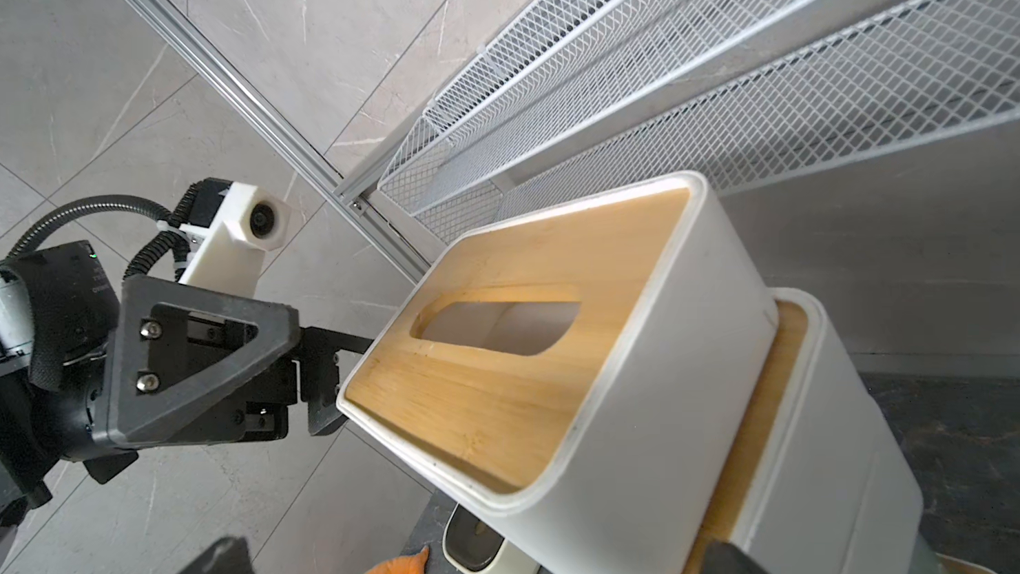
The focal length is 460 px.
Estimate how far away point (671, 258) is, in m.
0.132
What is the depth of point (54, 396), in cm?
24.7
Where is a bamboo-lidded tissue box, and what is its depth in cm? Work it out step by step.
Position in the image: (554, 380)
Edges: (482, 519), (720, 204)
Span in pixels = sqrt((720 - 482)^2 + (519 - 204)^2) = 395 px
Physical span ≈ 11.0 cm
Depth = focal length * physical span / span in pixels = 460 * 11.0 / 395 = 12.8 cm
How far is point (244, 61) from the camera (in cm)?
67.7
